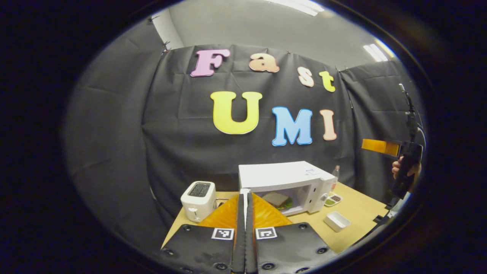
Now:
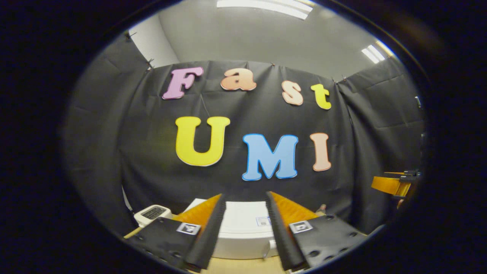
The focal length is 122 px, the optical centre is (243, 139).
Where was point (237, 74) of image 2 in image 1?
[262, 58]
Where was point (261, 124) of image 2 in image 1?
[284, 100]
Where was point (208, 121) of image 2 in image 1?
[243, 95]
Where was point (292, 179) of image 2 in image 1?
[309, 145]
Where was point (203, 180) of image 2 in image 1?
[241, 147]
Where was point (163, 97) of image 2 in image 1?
[192, 75]
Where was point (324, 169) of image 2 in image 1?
[331, 139]
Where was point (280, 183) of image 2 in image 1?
[300, 148]
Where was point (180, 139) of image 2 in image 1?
[217, 111]
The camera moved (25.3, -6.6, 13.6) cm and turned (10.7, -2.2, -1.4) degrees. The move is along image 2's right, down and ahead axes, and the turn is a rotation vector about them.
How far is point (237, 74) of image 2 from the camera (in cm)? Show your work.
In image 1: (262, 58)
Lens distortion: too large to triangulate
Estimated depth ~ 81.8 cm
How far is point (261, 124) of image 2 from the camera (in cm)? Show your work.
In image 1: (284, 100)
Lens distortion: too large to triangulate
Estimated depth ~ 78.3 cm
